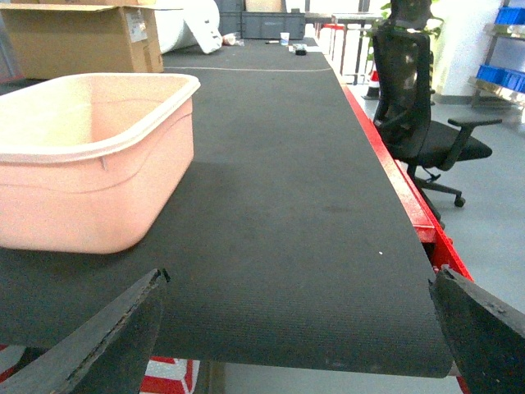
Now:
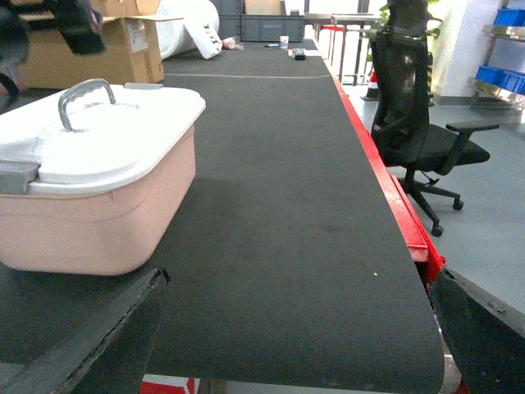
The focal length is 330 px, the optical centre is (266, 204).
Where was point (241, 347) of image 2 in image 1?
[240, 325]
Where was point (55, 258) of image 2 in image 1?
[44, 232]
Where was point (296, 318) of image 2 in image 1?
[298, 295]
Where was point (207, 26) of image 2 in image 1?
[207, 21]
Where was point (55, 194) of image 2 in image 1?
[42, 158]
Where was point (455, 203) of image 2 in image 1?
[457, 200]
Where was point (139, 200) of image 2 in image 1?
[132, 171]
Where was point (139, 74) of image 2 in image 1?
[138, 65]
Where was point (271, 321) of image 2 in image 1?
[272, 299]
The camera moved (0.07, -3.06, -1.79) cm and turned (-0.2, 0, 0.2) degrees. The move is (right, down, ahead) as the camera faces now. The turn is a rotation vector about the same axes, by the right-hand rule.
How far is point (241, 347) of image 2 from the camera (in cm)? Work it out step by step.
In image 1: (240, 325)
Lens distortion: small
Corrected for the turn = (240, 325) rotated by (0.2, 0, -0.2) degrees = (240, 324)
Shift in y = 324 - 347 = -23 px
Pixels from centre = 324 - 204 = 120 px
Depth = (focal length * move down - pixels from centre * move ahead) / shift = (330 * (-3.06) - 120 * (-1.79)) / (-23) = (-1009.8 - (-214.8)) / (-23) = -795 / (-23) = 34.6 cm
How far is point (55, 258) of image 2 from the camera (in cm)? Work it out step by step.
In image 1: (44, 232)
Lens distortion: small
Corrected for the turn = (44, 232) rotated by (0.2, 0, -0.2) degrees = (44, 232)
Shift in y = 232 - 258 = -26 px
Pixels from centre = 232 - 204 = 28 px
Depth = (focal length * move down - pixels from centre * move ahead) / shift = (330 * (-3.06) - 28 * (-1.79)) / (-26) = (-1009.8 - (-50.12)) / (-26) = -959.68 / (-26) = 36.9 cm
